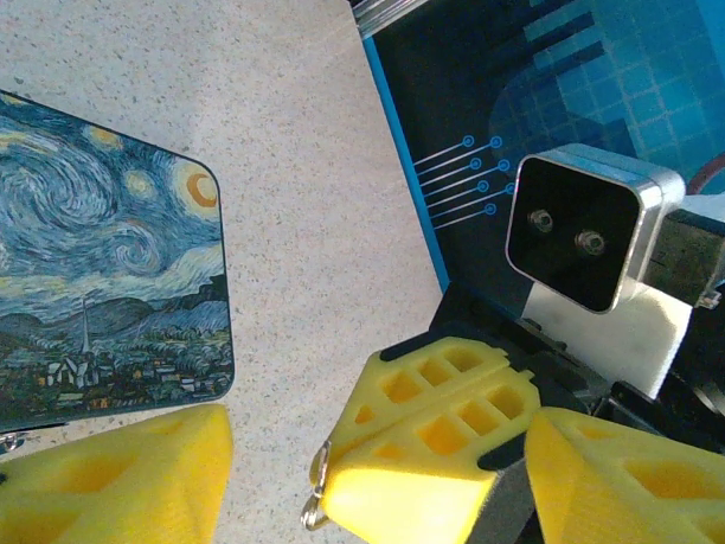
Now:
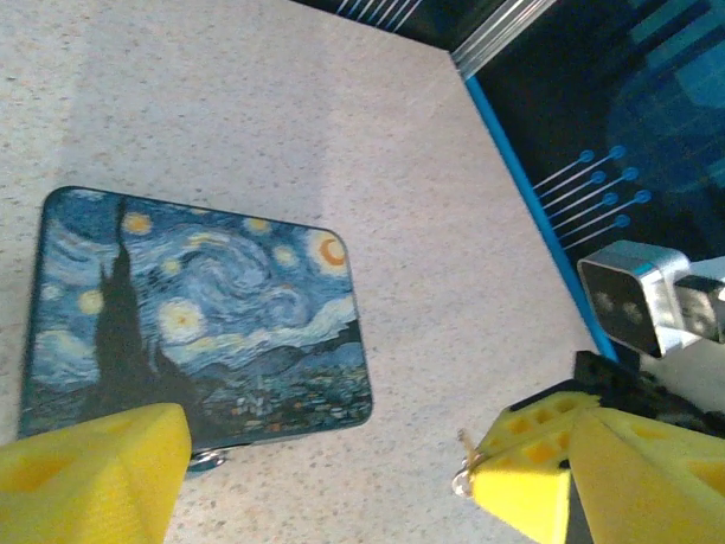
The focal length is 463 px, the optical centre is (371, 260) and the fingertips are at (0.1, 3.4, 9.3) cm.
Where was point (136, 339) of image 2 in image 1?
out of view
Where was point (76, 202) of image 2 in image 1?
out of view
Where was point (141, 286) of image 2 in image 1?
out of view
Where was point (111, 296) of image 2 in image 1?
out of view
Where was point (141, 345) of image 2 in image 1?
out of view
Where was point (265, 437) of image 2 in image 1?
[86, 416]
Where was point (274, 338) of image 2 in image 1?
[112, 287]
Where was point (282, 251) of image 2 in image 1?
[136, 178]
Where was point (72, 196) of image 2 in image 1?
out of view
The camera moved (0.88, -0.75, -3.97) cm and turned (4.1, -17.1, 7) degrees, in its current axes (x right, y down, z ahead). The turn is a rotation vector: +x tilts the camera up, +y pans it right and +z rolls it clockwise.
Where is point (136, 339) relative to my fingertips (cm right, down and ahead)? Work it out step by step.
Match in image 1: out of view, so can't triangulate
Estimated depth ≈ 21.2 cm
Right of the camera ≈ -10.9 cm
Down from the camera ≈ 3.7 cm
Offset = (right, down, depth) - fingertips = (-10.9, 3.7, 21.2) - (0.1, 3.4, 9.3) = (-11.0, 0.3, 11.9) cm
Between the fingers? no
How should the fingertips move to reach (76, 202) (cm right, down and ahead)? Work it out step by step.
Match in image 1: out of view, so can't triangulate
Estimated depth ≈ 22.0 cm
Right of the camera ≈ -14.2 cm
Down from the camera ≈ -2.8 cm
Offset = (right, down, depth) - fingertips = (-14.2, -2.8, 22.0) - (0.1, 3.4, 9.3) = (-14.3, -6.2, 12.7) cm
Between the fingers? no
